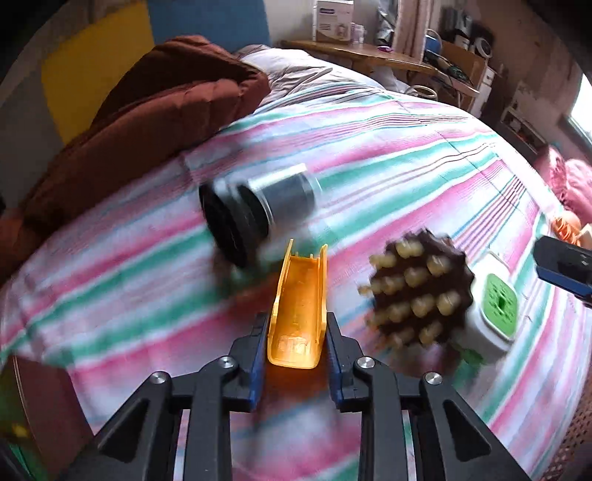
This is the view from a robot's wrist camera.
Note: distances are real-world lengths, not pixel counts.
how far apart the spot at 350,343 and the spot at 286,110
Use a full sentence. Measured in 3D, the distance from the spot at 350,343 to the spot at 286,110 is 28.1 cm.
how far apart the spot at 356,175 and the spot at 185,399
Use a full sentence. Measured in 3D, the distance from the spot at 356,175 to the spot at 185,399 is 20.1 cm.
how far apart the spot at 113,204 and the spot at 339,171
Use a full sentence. Measured in 3D, the distance from the spot at 113,204 to the spot at 339,171 is 22.7 cm.
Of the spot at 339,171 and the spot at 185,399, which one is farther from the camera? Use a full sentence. Given the spot at 185,399 and the spot at 339,171, the farther one from the lens is the spot at 339,171.
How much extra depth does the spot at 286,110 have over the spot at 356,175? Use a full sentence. Taking the spot at 356,175 as the reference, the spot at 286,110 is farther away by 6.2 cm.
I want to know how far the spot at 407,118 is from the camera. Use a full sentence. The estimated depth of the spot at 407,118 from the camera is 26.2 cm.
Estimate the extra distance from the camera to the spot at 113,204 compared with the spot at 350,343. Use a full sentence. In this image, the spot at 113,204 is behind the spot at 350,343 by roughly 8.0 cm.
